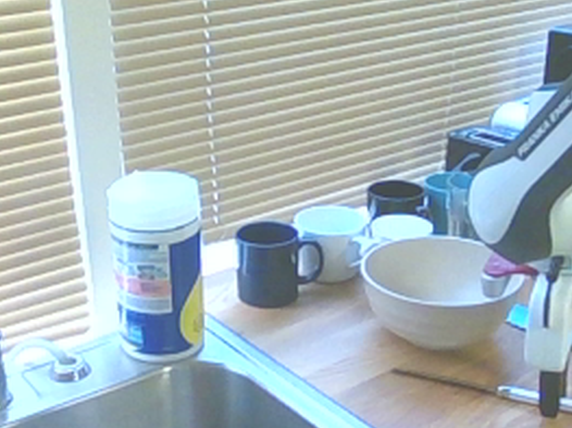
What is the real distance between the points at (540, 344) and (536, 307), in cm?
3.5
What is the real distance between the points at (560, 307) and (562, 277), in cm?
4.9
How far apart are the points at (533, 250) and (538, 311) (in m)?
0.113
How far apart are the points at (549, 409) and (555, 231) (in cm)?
27.8
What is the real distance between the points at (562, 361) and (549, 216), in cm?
18.3
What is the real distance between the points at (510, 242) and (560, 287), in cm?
13.4
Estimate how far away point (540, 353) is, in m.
0.796
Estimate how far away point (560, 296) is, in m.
0.785
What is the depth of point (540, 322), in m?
0.789
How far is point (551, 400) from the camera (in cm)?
87.9
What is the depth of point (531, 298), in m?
0.794
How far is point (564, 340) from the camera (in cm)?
78.5
